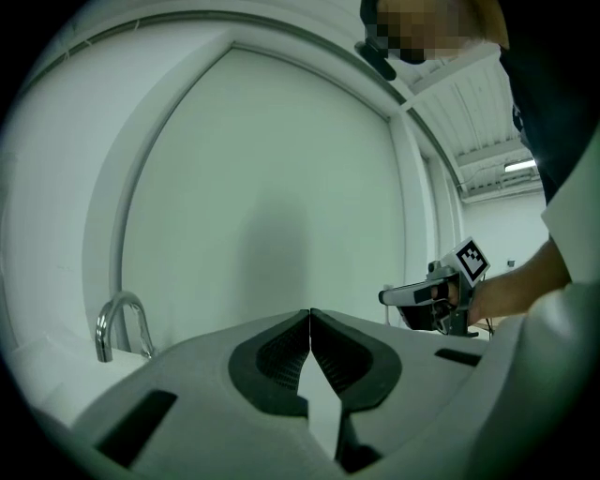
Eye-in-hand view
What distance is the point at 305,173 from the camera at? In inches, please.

It's 23 inches away.

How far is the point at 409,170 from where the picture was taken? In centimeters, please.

Somewhere near 95 centimeters.

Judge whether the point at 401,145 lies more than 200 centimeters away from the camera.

No

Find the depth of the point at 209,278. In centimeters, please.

The camera is 41 centimeters from the point at 209,278.

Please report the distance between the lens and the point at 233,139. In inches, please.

It's 19 inches away.

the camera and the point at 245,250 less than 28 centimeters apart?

No

